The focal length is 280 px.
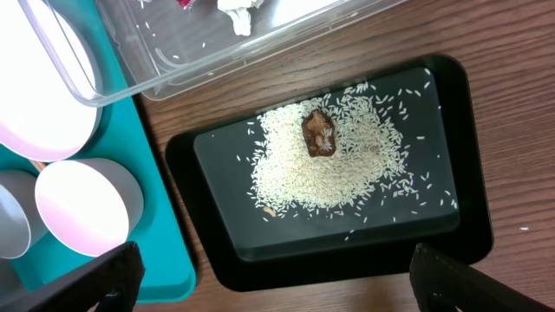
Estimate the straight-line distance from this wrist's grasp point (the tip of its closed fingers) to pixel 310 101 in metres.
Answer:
0.20

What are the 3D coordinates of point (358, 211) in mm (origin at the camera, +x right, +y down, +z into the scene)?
(87, 60, 294)

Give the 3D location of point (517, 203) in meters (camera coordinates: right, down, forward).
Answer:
(0.227, 0.045, 0.261)

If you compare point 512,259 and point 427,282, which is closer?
point 427,282

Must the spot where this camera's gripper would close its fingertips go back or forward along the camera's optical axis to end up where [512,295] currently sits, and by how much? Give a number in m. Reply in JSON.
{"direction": "back", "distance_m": 0.034}

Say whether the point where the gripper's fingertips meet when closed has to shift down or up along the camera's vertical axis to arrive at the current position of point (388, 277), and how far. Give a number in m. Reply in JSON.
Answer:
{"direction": "down", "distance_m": 0.103}

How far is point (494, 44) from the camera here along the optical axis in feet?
0.75

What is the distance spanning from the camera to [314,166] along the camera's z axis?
0.946 feet

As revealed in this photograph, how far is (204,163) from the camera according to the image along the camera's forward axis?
1.041ft

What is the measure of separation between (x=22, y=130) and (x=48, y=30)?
0.22 metres

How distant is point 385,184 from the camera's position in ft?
0.92

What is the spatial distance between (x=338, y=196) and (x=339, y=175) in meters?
0.02

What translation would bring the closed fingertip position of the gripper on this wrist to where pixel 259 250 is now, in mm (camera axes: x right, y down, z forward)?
(-18, 79, 242)

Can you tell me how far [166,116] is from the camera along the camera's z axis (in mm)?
313

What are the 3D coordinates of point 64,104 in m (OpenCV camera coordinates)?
(-0.248, -0.060, 0.328)

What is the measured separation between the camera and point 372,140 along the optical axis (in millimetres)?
269

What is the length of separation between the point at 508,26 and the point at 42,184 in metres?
0.48

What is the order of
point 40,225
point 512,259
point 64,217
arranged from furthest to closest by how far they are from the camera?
point 40,225 → point 64,217 → point 512,259

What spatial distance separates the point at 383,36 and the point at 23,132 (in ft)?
1.40

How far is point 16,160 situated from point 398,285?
512mm

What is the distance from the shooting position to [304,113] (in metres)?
0.28

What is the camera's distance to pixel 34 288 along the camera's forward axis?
17.10 inches

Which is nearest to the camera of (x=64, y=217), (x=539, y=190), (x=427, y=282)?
(x=427, y=282)

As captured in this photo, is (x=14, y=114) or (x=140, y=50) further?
(x=14, y=114)

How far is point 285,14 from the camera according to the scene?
9.91 inches

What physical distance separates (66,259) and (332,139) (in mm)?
430
